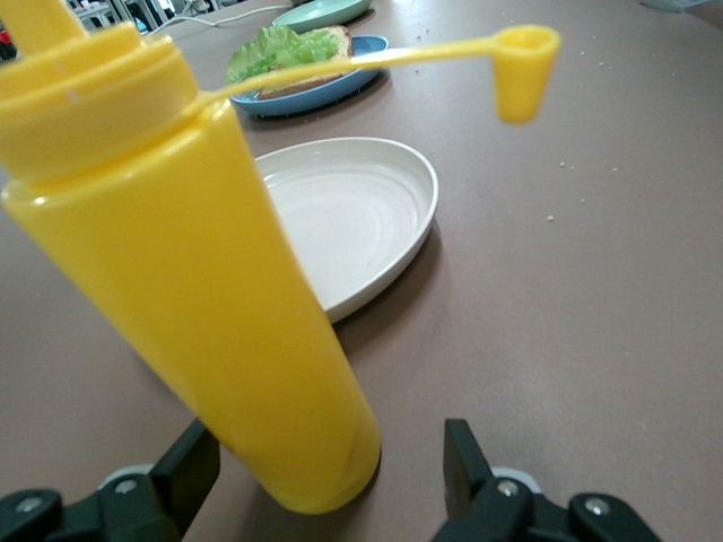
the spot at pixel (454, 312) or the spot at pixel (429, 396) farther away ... The spot at pixel (454, 312).
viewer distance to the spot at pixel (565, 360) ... 17.6 cm.
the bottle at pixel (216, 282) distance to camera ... 8.8 cm.
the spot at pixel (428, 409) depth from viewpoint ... 17.5 cm.
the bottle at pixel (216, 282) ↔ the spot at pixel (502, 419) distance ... 12.4 cm.
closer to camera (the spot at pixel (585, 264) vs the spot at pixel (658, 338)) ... The spot at pixel (658, 338).
